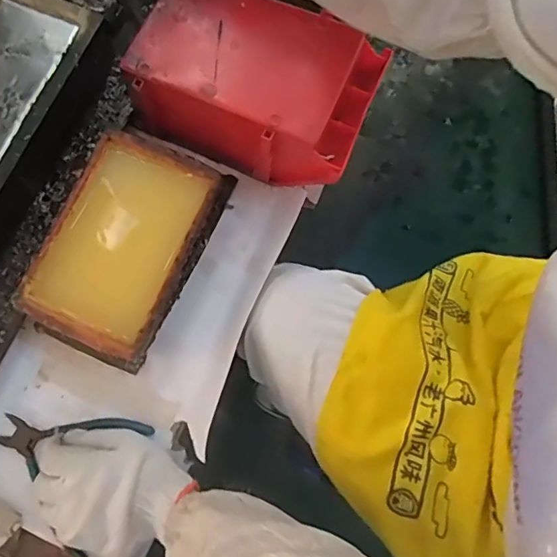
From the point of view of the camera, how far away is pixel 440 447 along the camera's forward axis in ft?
1.567

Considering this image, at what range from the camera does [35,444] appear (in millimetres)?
491

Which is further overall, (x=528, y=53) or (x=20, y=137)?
(x=20, y=137)

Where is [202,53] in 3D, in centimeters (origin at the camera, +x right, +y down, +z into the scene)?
(-7.3, -21.7, 46.1)

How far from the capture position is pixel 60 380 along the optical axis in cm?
50.8

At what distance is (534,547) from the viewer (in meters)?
0.292

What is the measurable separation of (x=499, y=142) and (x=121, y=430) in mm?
1406

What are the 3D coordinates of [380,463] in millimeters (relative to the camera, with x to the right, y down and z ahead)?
(86, 158, 480)

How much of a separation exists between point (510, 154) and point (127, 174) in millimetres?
1352

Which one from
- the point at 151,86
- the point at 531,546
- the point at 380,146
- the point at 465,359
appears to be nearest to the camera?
the point at 531,546

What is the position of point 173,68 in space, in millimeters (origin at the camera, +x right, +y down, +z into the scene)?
(-100, -201, 456)

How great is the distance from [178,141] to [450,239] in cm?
101.5

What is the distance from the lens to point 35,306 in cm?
45.5

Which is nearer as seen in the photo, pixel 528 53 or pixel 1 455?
pixel 528 53

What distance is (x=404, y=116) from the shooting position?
149.9 centimetres

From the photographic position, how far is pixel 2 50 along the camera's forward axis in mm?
475

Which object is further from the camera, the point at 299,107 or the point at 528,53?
the point at 299,107

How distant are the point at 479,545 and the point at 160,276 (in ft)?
1.155

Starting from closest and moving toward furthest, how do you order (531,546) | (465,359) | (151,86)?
(531,546)
(151,86)
(465,359)

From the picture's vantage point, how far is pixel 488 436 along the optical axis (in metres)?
0.470

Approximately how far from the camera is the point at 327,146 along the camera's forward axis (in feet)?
1.666

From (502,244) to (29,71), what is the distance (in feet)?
4.224

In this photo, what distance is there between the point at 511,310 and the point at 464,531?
0.683 ft
